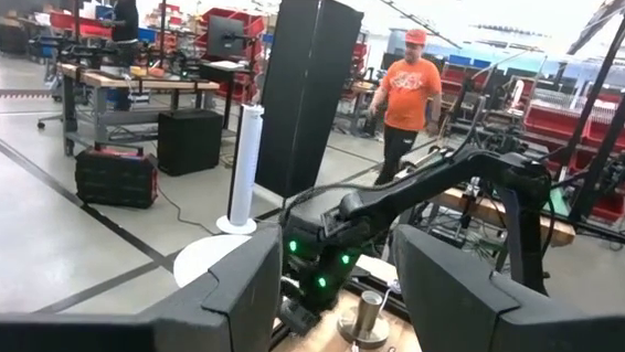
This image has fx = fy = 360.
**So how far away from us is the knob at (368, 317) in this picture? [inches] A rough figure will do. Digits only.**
25

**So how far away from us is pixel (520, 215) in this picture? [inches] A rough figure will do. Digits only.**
21

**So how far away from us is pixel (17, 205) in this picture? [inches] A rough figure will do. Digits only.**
101

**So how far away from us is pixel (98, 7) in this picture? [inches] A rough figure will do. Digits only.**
171

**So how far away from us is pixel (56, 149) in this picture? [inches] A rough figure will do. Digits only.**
143

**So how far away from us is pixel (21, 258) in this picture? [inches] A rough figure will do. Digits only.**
80

